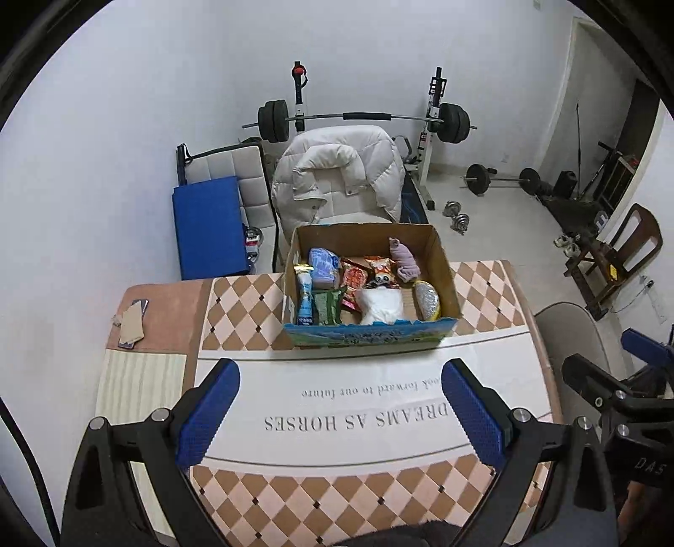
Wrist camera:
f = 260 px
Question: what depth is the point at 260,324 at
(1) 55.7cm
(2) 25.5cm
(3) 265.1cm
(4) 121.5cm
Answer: 1

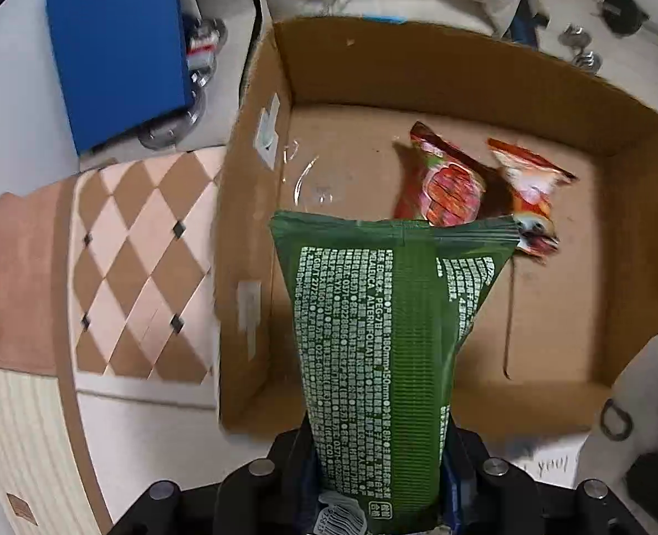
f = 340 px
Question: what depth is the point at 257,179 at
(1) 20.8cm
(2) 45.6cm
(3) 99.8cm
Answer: 1

